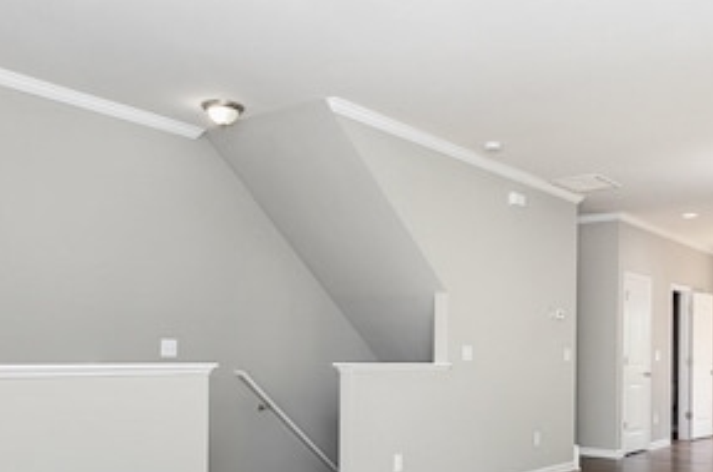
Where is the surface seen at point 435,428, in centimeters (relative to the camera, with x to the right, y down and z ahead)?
(59, 142, 554)

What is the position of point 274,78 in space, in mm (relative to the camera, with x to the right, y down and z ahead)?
(-452, -855, 4501)

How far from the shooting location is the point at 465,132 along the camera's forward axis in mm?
5464

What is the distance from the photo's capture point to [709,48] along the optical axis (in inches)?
156

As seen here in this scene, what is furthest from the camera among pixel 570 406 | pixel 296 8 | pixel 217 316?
pixel 570 406

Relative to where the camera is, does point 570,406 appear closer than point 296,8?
No

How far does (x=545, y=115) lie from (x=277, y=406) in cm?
288

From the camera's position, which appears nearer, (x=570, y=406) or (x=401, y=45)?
(x=401, y=45)

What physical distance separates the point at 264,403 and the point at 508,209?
2561 mm

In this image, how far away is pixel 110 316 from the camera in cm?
498

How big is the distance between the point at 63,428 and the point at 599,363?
6.26 meters

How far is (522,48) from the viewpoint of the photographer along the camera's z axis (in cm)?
401

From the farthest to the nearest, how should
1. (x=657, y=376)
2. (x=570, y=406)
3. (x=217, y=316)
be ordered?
(x=657, y=376) > (x=570, y=406) > (x=217, y=316)

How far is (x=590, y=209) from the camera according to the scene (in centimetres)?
808

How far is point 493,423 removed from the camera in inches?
242

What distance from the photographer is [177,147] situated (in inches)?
216

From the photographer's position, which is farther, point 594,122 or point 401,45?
point 594,122

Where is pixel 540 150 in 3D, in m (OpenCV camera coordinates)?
(1.37, -0.61, 5.85)

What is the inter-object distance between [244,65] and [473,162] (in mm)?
2340

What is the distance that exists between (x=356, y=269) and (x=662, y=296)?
5.09 meters

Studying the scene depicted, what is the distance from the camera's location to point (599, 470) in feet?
23.6

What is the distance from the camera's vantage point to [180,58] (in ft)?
13.9

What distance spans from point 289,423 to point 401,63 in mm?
2893
